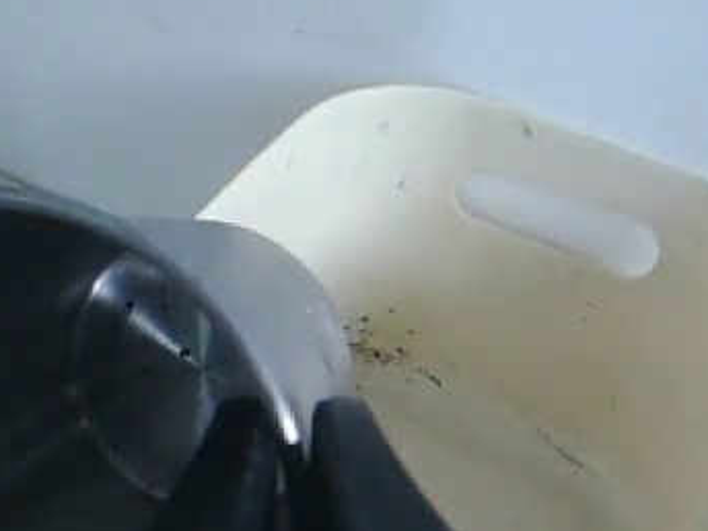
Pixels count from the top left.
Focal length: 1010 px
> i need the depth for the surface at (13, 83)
around 49.0 centimeters
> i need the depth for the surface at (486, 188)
around 39.5 centimeters
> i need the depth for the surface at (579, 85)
around 35.7 centimeters
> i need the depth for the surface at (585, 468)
around 43.1 centimeters
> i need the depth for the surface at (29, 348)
around 16.2 centimeters
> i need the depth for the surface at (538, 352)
around 42.4 centimeters
